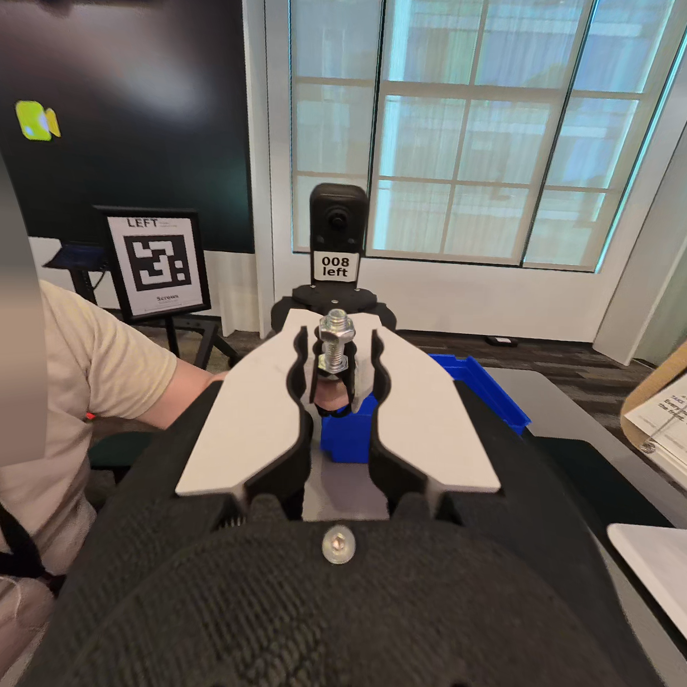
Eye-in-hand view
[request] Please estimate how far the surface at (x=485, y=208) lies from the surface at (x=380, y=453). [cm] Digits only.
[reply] 318
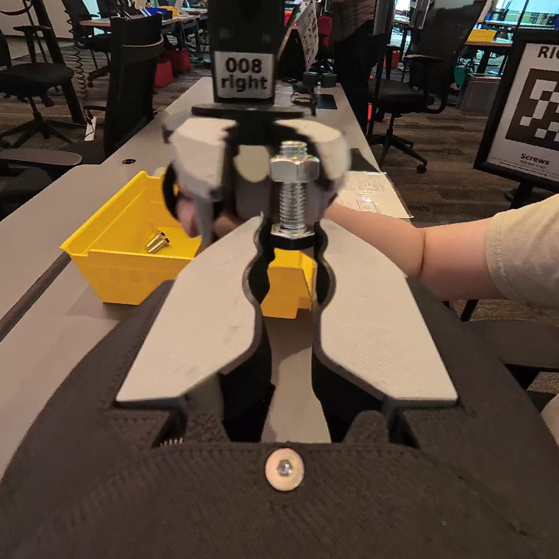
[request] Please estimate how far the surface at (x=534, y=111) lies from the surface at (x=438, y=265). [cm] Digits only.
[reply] 57
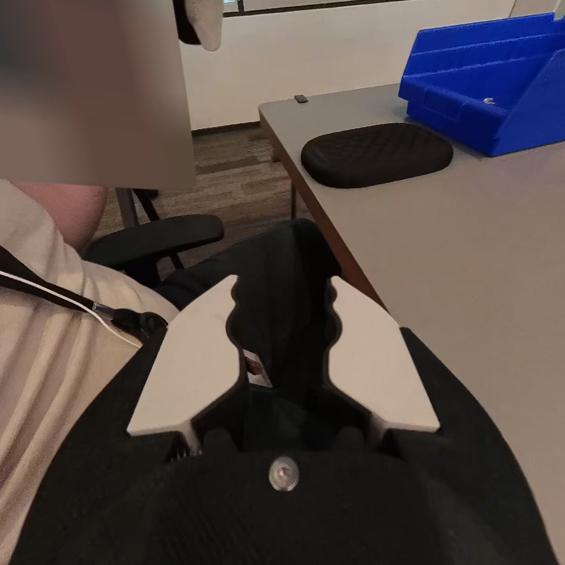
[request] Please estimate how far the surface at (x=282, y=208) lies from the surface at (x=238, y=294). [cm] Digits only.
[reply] 155
